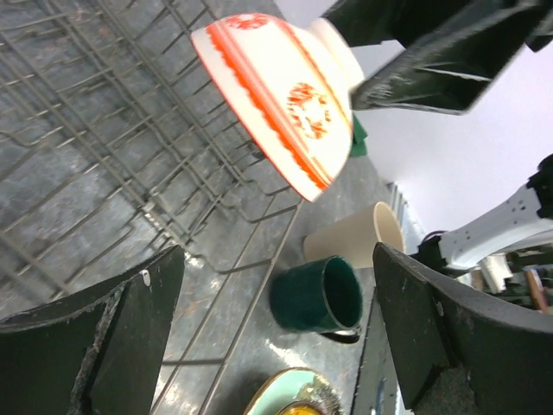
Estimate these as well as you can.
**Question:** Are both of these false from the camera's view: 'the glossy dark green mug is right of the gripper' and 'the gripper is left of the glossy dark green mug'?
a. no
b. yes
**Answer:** a

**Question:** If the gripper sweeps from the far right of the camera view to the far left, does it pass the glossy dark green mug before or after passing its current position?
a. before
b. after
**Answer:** a

